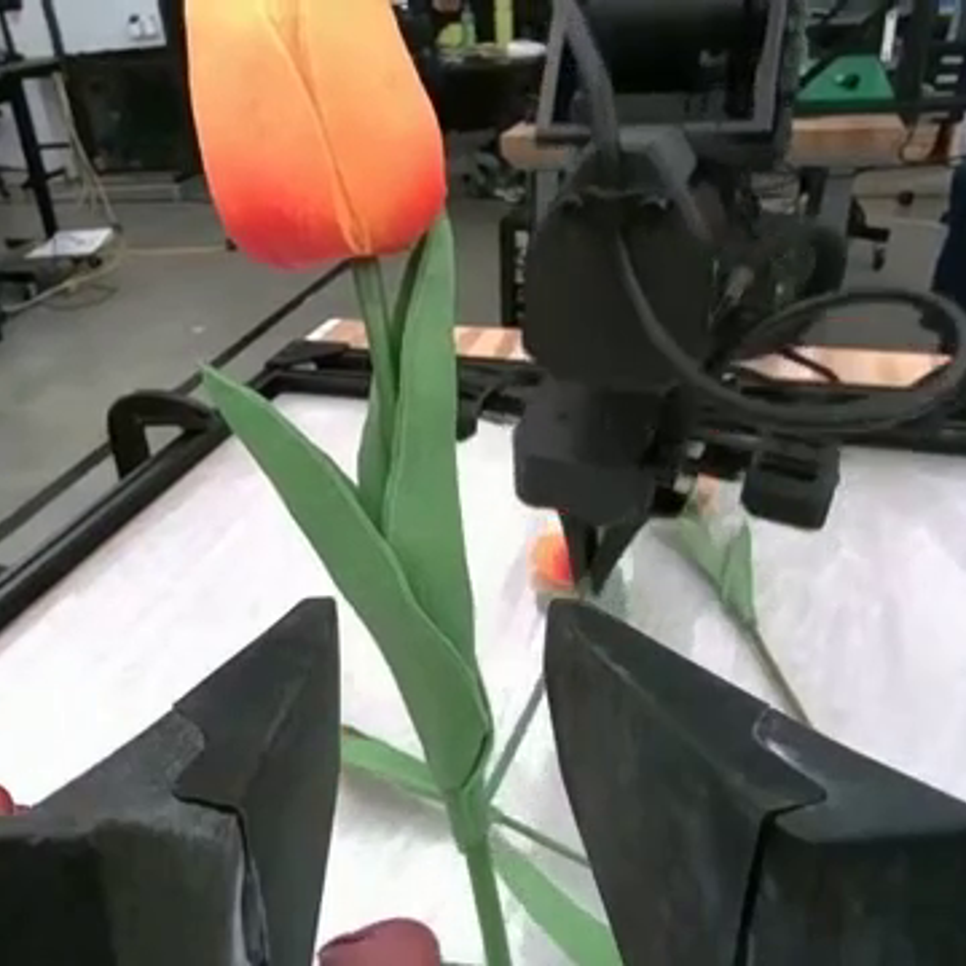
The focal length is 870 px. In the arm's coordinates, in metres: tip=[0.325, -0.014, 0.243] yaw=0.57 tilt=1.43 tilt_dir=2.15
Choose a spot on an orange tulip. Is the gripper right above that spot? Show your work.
Orange tulip: at (312, 122)
Spot straight below the gripper: below the image
Error right in the image ≈ -0.013 m
Error up in the image ≈ 0.041 m
Image right, in the arm's axes = (cos(yaw), sin(yaw)) = (cos(0.57), sin(0.57)) = (0.842, 0.540)
Image up, in the arm's axes = (-sin(yaw), cos(yaw)) = (-0.540, 0.842)
Move = error right · image right + error up · image up = -0.013 · (0.842, 0.540) + 0.041 · (-0.540, 0.842) = (-0.033, 0.028) m
Target = tip + move = (0.325, -0.014) + (-0.033, 0.028) = (0.292, 0.014) m
Distance to move = √((-0.033)² + 0.028²) = 0.043 m
Lined up (within 0.02 m)? 0.043 ≥ 0.02, so no
